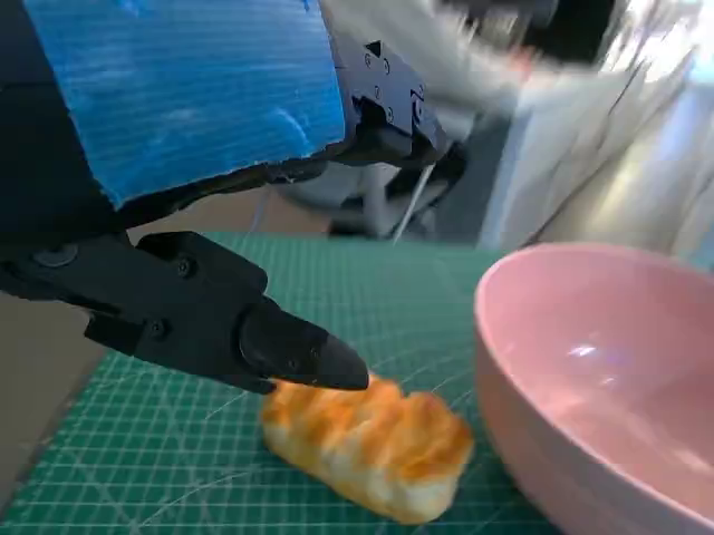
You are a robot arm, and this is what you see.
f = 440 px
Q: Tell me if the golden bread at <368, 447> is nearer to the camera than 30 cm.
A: Yes
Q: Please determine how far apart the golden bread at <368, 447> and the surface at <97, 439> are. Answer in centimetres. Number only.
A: 15
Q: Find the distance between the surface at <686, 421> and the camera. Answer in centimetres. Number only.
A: 26
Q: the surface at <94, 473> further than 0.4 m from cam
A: No
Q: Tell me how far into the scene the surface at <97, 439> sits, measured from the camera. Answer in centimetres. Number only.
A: 23
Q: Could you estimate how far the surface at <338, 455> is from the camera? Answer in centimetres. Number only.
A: 20
